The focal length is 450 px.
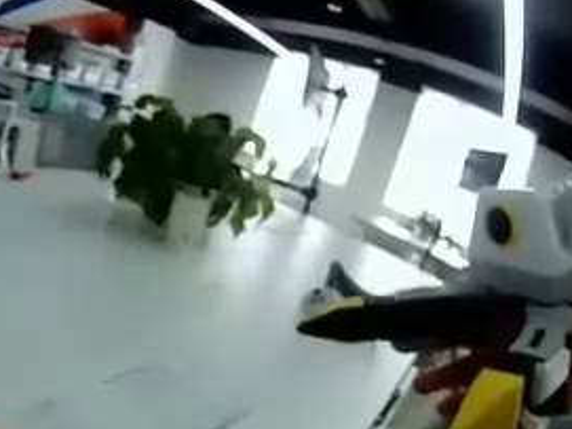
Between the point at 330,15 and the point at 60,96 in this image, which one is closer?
the point at 60,96

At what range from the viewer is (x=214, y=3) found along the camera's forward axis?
17.399 ft

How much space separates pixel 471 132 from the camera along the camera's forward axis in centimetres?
535.2

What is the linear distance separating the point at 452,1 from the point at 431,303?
4.630 metres

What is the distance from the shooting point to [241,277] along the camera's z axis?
33.20 inches

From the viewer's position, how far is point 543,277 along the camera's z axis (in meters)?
0.233

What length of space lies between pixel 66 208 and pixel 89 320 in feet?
1.686

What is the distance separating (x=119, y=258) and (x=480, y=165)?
117.18 inches

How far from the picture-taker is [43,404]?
30.5 cm

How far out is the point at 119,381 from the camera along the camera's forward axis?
1.253 feet

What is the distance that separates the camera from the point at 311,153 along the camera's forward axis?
2450 mm

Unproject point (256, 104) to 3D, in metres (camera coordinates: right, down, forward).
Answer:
(-0.358, -1.587, 6.360)

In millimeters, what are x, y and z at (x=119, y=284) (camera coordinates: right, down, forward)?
(-239, 97, 608)

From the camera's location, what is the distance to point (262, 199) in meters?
0.987

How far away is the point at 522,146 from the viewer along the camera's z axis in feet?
16.674

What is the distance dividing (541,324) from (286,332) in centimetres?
48.2

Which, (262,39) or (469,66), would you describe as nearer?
(469,66)

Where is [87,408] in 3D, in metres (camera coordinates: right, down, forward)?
(-0.165, 0.161, 0.325)

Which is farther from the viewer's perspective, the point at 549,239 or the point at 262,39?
the point at 262,39

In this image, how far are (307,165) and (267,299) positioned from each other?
1721mm

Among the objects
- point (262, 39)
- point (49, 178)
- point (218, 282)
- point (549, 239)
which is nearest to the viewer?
point (549, 239)

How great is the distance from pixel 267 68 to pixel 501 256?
21.364 ft

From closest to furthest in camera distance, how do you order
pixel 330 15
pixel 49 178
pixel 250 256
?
pixel 250 256, pixel 49 178, pixel 330 15
